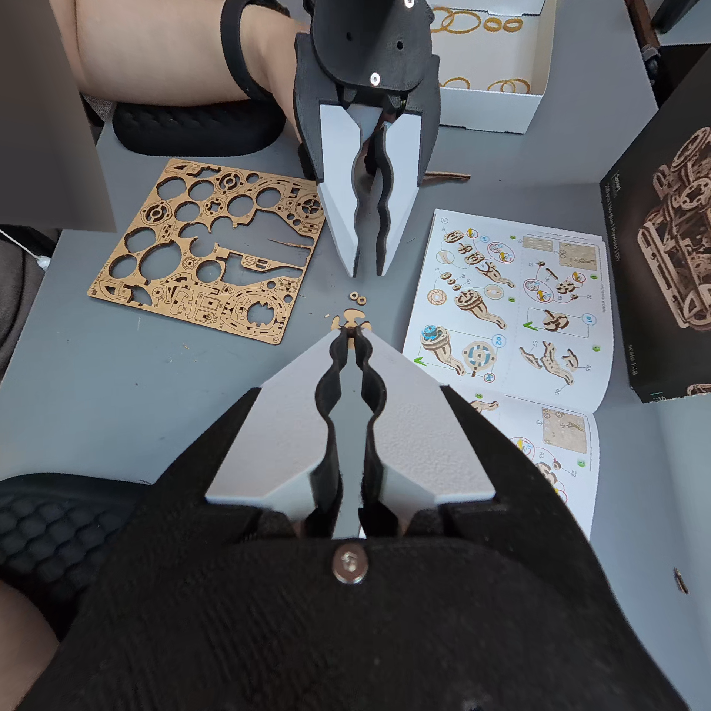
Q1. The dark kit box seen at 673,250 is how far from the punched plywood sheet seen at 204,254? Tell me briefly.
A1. Just about 35 centimeters.

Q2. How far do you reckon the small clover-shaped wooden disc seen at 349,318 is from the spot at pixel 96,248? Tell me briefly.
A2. About 26 centimeters, straight-line.

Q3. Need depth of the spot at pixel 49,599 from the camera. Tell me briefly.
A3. Depth: 19 centimeters.

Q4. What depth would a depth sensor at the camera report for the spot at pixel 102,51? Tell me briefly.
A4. Roughly 27 centimeters from the viewpoint.

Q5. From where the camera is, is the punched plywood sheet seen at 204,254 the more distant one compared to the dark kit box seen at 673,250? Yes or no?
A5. yes

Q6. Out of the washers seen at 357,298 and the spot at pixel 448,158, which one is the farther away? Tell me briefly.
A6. I think the spot at pixel 448,158.

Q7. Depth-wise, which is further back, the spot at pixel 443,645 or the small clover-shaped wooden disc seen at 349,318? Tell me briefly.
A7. The small clover-shaped wooden disc seen at 349,318 is farther.

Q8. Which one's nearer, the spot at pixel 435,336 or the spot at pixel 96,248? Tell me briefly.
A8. The spot at pixel 435,336, by the look of it.

